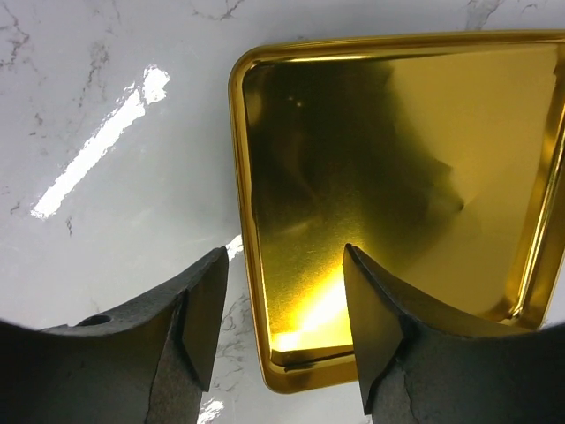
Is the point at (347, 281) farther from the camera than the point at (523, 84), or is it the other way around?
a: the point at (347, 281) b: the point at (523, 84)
b: the point at (523, 84)
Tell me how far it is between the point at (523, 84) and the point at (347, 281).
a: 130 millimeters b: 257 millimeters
a: 130 millimeters
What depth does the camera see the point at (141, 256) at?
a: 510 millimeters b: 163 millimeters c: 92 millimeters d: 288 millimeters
b: 163 millimeters
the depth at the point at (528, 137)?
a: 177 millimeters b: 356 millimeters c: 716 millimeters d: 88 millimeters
a: 177 millimeters
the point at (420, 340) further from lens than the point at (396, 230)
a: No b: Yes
a: No
